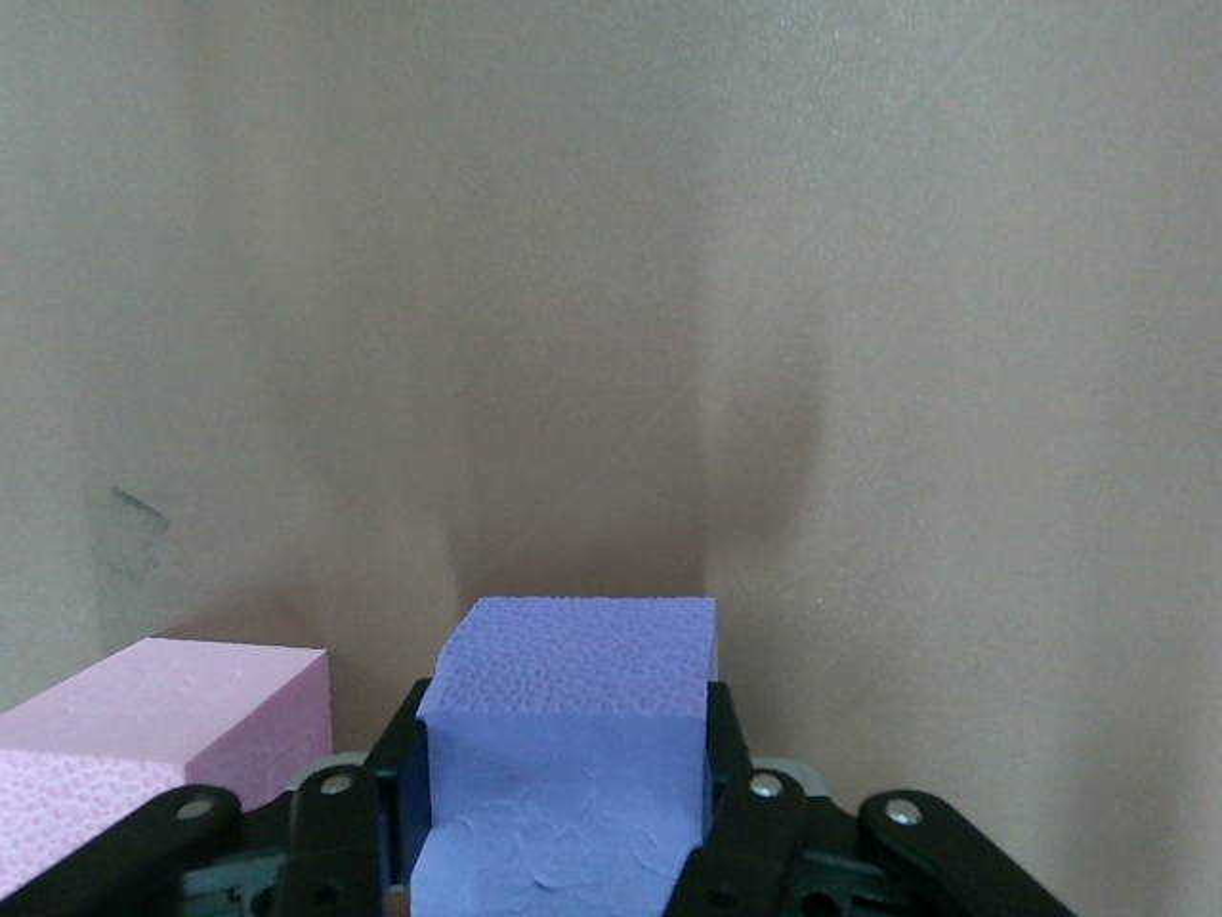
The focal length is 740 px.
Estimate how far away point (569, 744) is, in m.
0.14
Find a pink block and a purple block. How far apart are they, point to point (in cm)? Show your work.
Pink block: at (167, 715), depth ≈ 18.0 cm
Purple block: at (562, 707), depth ≈ 13.7 cm
Difference across the image ≈ 10.2 cm
Depth difference = 18.0 - 13.7 = 4.3 cm
Straight-line distance = sqrt(difference across the image^2 + depth difference^2) = sqrt(10.2^2 + 4.3^2) = 11.1 cm
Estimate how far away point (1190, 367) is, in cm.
17.9
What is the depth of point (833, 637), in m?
0.20
